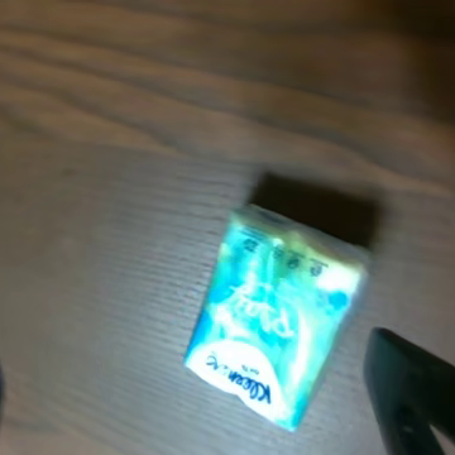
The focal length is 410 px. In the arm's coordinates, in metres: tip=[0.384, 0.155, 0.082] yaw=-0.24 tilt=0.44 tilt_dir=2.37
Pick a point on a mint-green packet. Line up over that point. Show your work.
Mint-green packet: at (291, 271)
Going straight down, the gripper lands at: (238, 288)
Error right in the image ≈ 0.018 m
Error up in the image ≈ 0.010 m
Image right, in the arm's axes = (cos(yaw), sin(yaw)) = (cos(-0.24), sin(-0.24)) = (0.971, -0.238)
Image up, in the arm's axes = (-sin(yaw), cos(yaw)) = (0.238, 0.971)
Move = error right × image right + error up × image up = 0.018 × (0.971, -0.238) + 0.010 × (0.238, 0.971) = (0.020, 0.005) m
New position = tip + move = (0.384, 0.155) + (0.020, 0.005) = (0.404, 0.160) m
Distance to move = √(0.020² + 0.005²) = 0.021 m
Lined up before the move (within 0.02 m)? 0.021 ≥ 0.02, so no
